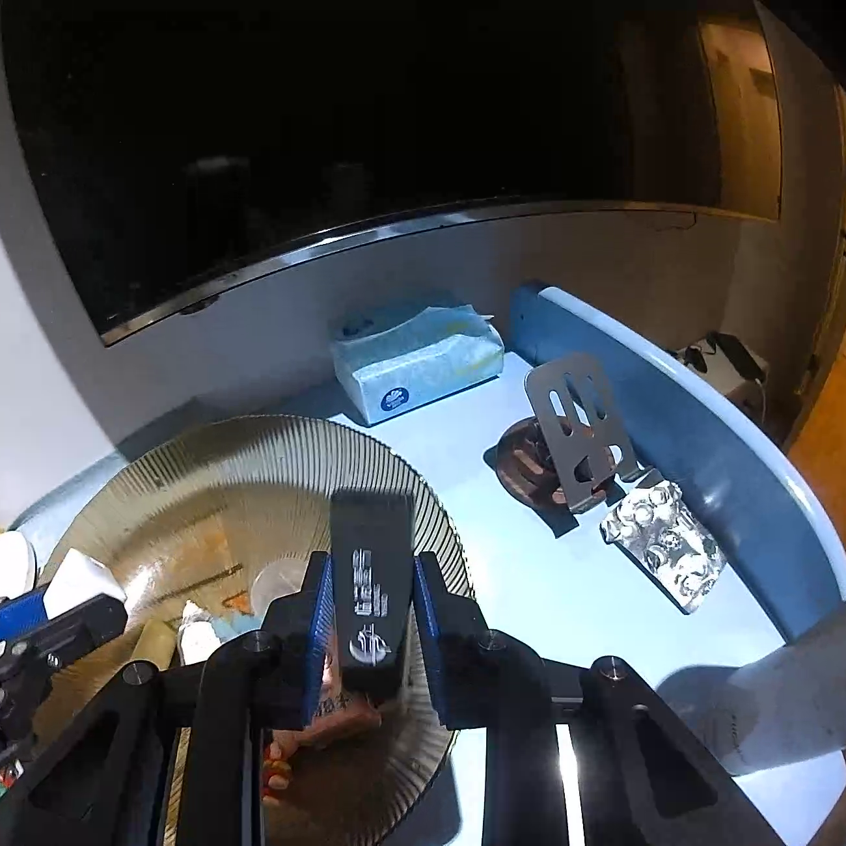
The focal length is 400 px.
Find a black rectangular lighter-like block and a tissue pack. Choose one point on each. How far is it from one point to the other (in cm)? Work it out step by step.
Black rectangular lighter-like block: pixel (369, 573), depth ≈ 11.4 cm
Tissue pack: pixel (416, 365), depth ≈ 31.4 cm
Difference in the image plane ≈ 11.6 cm
Depth difference = 31.4 − 11.4 = 20.0 cm
Distance = √(difference in the image plane² + depth difference²) = √(11.6² + 20.0²) = 23.1 cm
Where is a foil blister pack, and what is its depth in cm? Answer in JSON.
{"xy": [664, 547], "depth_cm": 20.6}
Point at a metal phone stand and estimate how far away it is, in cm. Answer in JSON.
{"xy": [579, 430], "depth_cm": 22.4}
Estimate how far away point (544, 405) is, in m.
0.22
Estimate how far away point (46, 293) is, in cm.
22.5
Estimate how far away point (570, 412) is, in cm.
22.3
